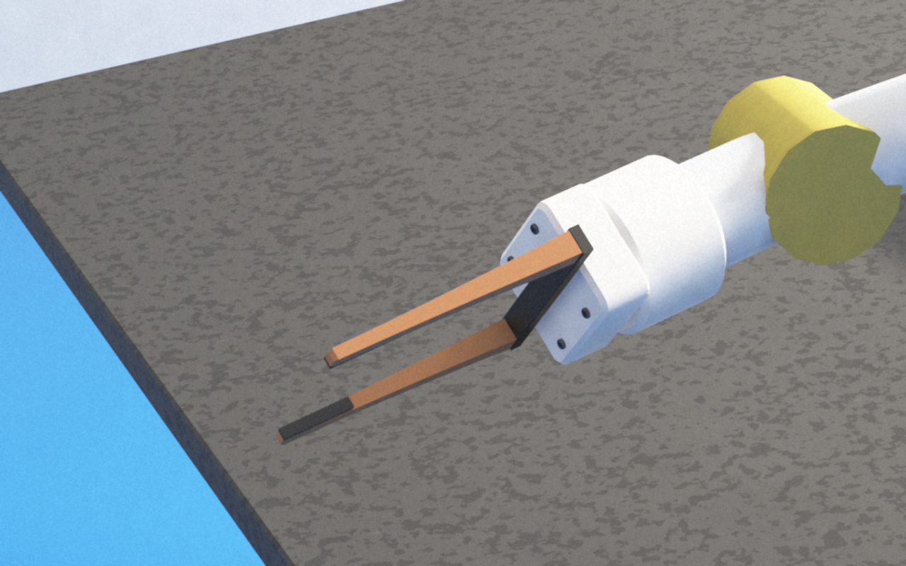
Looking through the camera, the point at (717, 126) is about 1.49 m away.
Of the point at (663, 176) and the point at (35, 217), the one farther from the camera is the point at (35, 217).
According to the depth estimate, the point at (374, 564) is 1.60 m from the camera.
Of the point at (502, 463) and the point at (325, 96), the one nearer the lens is the point at (502, 463).
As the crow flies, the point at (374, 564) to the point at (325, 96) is 0.67 m.
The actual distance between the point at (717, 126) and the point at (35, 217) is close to 0.72 m.
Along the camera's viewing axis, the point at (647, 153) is 2.06 m out.
